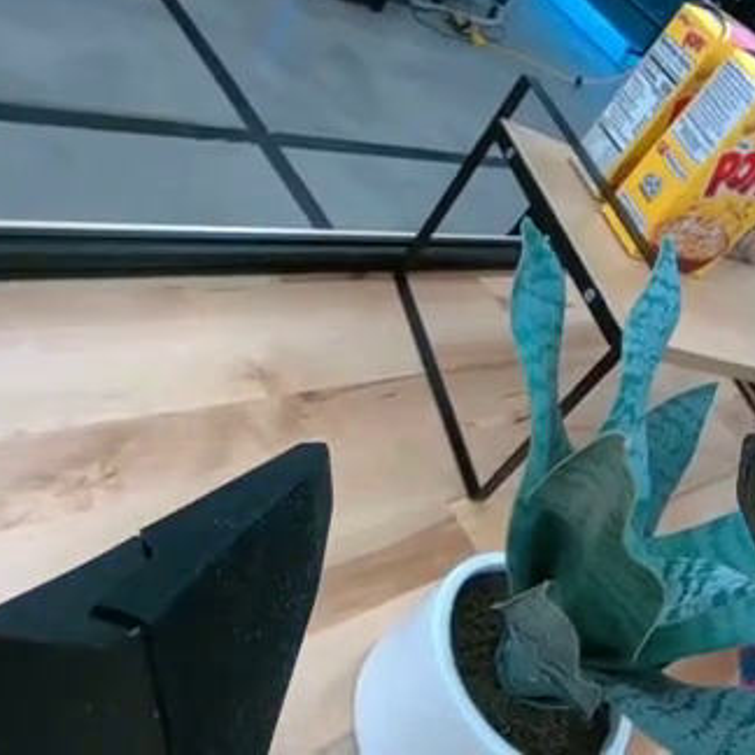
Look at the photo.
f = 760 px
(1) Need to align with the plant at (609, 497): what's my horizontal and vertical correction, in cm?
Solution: Right: 2.6 cm / down: 4.5 cm.
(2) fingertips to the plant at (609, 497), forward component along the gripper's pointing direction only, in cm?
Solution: Approx. 6.6 cm.
